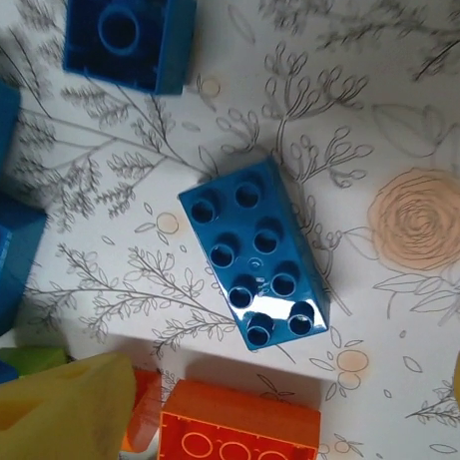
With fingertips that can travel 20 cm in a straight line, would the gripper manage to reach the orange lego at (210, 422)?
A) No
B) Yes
B

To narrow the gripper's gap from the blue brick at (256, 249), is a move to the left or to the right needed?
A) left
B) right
A

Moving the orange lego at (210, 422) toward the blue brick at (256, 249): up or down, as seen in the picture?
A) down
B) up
B

